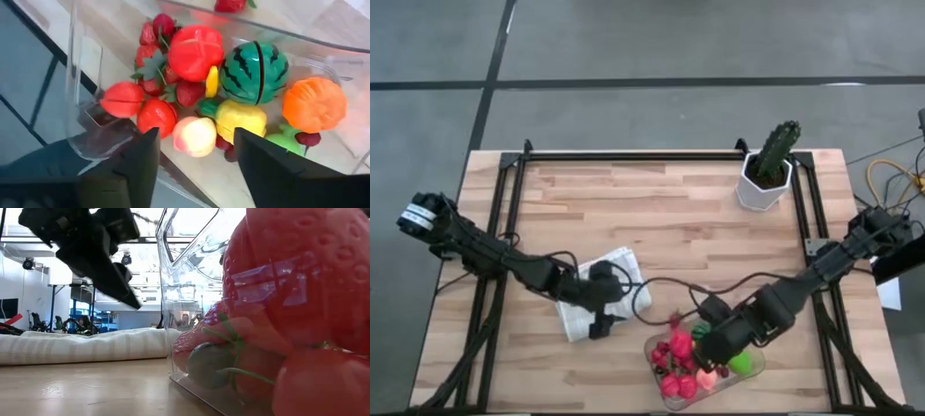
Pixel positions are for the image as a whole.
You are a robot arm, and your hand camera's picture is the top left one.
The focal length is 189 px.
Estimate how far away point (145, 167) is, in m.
0.07
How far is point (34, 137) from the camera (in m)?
1.89
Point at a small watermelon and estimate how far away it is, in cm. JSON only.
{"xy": [254, 65], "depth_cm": 15.5}
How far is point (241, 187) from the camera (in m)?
0.25
